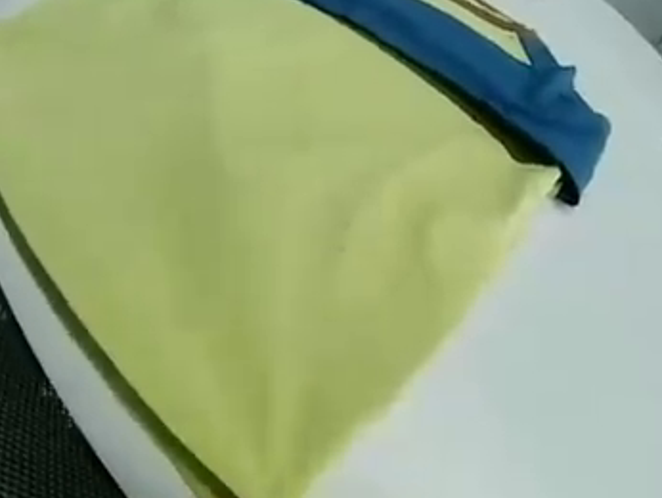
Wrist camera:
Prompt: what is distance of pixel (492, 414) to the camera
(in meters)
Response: 0.146

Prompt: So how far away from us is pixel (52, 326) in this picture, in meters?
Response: 0.121

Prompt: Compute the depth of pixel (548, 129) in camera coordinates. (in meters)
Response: 0.232

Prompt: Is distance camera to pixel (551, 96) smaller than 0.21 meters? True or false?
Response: False

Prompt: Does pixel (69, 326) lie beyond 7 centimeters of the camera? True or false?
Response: True

